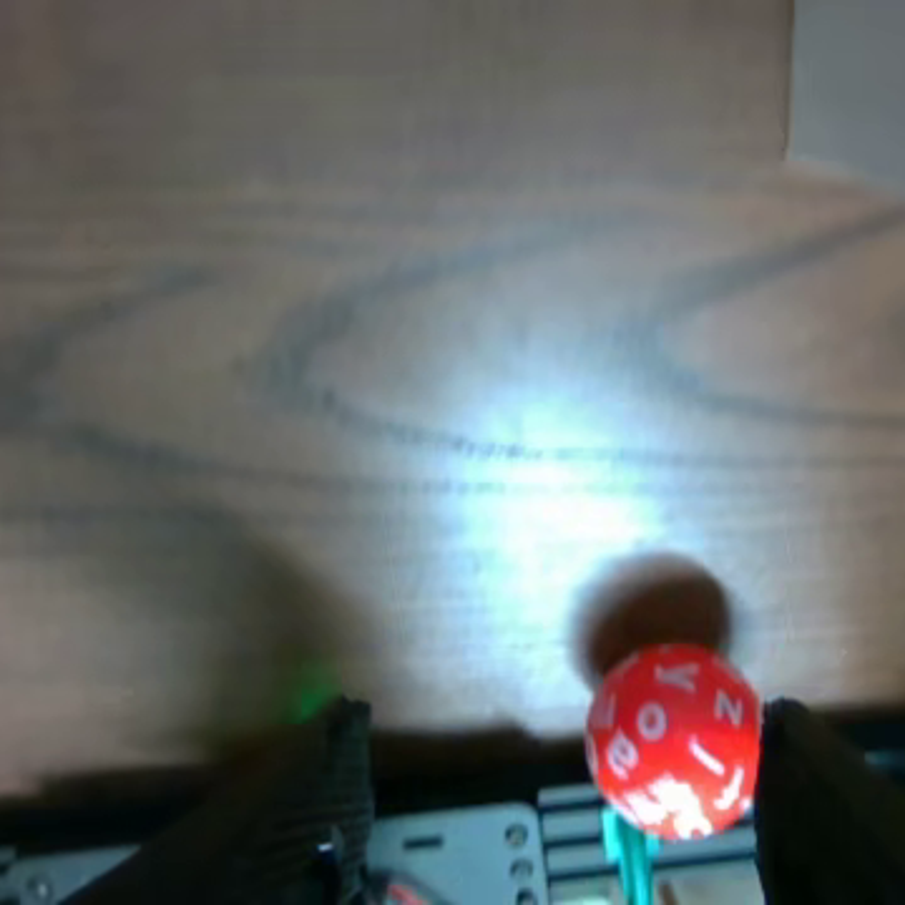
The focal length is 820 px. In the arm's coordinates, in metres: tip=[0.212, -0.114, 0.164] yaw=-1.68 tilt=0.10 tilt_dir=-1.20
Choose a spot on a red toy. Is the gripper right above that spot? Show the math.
Red toy: at (674, 717)
Where the gripper would land: (497, 340)
Gap right in the picture ≈ 0.054 m
Gap up in the picture ≈ -0.113 m
Picture right, in the arm's axes = (cos(yaw), sin(yaw)) = (cos(-1.68), sin(-1.68)) = (-0.109, -0.994)
Picture up, in the arm's axes = (-sin(yaw), cos(yaw)) = (0.994, -0.109)
Move = gap right × picture right + gap up × picture up = 0.054 × (-0.109, -0.994) + (-0.113) × (0.994, -0.109) = (-0.118, -0.041) m
New position = tip + move = (0.212, -0.114) + (-0.118, -0.041) = (0.094, -0.155) m
Length of the move = √((-0.118)² + (-0.041)²) = 0.125 m
Lined up (within 0.02 m)? 0.125 ≥ 0.02, so no
